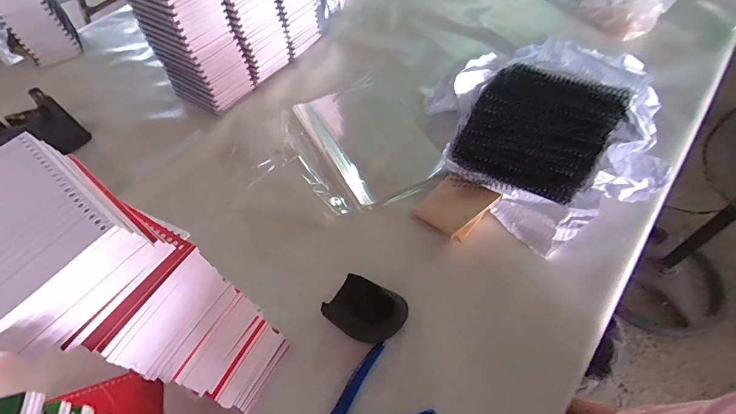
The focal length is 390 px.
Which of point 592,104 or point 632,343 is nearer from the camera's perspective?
point 592,104

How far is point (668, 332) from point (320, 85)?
3.670 feet

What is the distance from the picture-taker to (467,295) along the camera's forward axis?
452 mm

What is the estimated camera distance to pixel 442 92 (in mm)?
634

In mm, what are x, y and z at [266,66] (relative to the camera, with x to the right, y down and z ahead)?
(-186, -259, 717)

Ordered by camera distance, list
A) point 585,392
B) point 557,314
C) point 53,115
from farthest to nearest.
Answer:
point 585,392 → point 53,115 → point 557,314

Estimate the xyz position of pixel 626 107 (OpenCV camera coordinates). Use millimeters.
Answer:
(331, -128, 498)

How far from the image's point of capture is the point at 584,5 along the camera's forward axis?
28.37 inches

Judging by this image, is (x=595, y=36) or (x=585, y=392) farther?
(x=585, y=392)

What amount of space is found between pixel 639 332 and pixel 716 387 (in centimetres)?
19.2

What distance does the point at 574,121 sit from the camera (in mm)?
493

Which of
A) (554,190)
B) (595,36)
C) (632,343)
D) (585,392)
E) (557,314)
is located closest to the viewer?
(557,314)

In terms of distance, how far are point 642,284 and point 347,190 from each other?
99.0 cm

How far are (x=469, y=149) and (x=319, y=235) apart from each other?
0.764ft

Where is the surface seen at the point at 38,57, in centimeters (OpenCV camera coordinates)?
(-67.1, -30.5, 79.2)

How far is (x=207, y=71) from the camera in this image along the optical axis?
62.8 centimetres

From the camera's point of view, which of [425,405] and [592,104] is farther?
[592,104]

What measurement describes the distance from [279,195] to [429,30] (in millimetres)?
463

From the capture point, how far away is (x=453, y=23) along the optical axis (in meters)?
0.77

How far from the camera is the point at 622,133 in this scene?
51.0cm

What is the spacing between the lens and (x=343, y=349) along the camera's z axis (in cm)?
42.3

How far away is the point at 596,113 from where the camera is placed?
491mm

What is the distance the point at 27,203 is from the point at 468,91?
50.3cm
